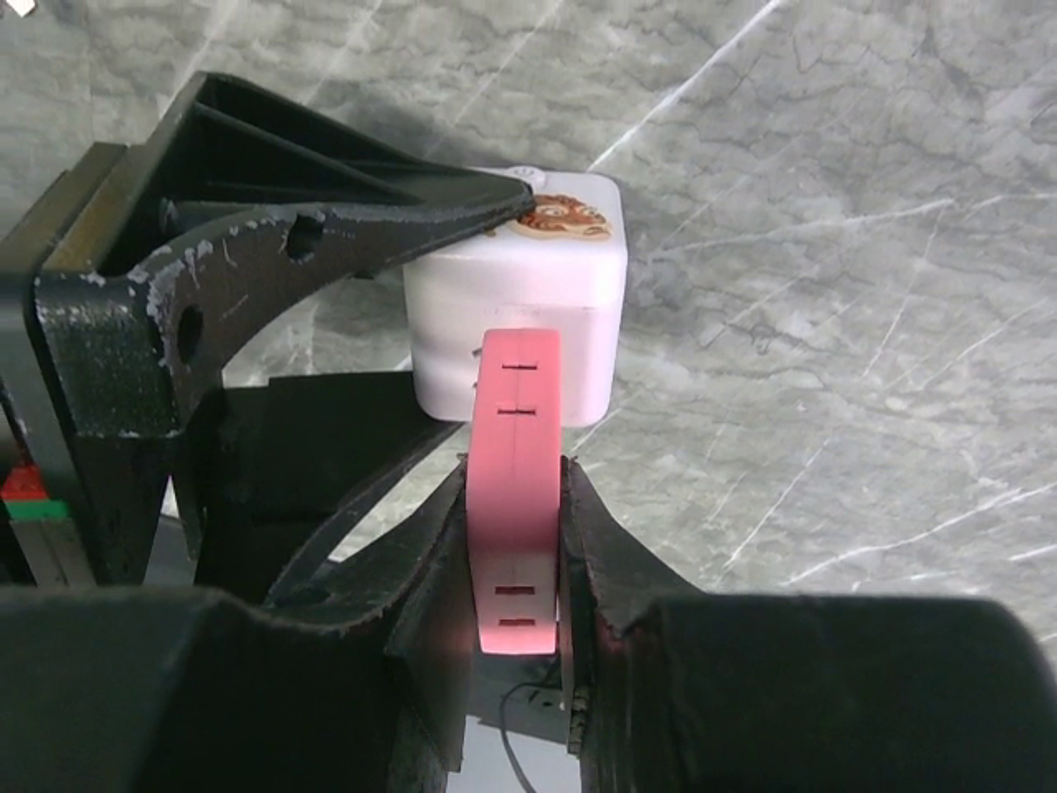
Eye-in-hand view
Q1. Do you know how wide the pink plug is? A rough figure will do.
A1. 18 mm

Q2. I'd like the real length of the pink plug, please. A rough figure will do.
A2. 73 mm

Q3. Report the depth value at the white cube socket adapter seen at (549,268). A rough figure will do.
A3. 158 mm

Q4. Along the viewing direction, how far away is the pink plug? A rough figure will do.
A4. 133 mm

